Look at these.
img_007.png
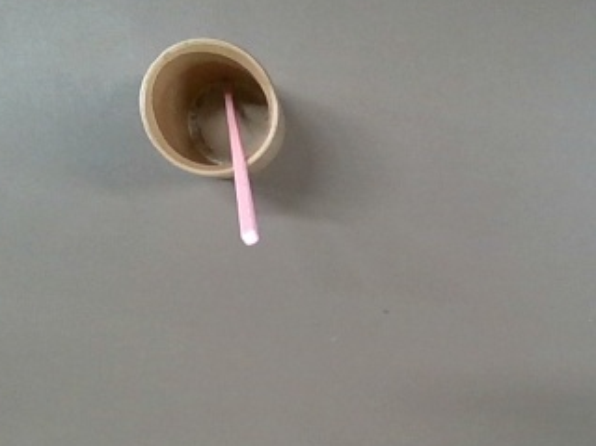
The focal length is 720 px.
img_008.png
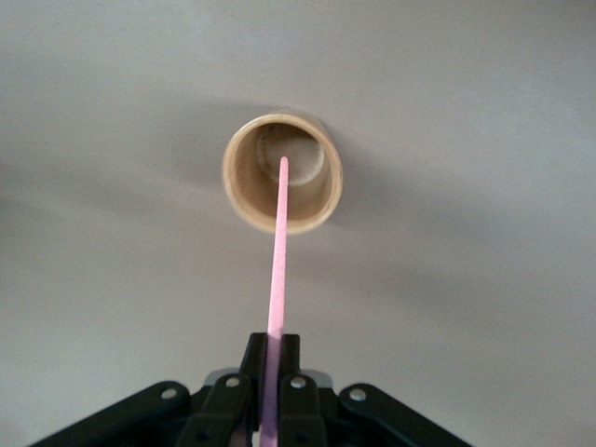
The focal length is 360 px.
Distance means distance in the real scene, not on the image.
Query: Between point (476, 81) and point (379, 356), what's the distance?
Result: 32.3 centimeters
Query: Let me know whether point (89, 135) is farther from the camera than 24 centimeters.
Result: Yes
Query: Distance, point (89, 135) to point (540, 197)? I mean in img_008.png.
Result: 46.3 centimeters
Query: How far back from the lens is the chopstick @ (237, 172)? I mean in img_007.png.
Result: 41.4 centimeters
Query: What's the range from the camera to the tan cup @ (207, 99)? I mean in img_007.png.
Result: 54.1 centimeters
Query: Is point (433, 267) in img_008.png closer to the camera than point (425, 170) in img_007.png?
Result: Yes
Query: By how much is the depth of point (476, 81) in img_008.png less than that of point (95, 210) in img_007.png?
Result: 23.2 centimeters
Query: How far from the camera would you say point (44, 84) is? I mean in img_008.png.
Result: 33.7 centimeters
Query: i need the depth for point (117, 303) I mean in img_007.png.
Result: 56.8 centimeters
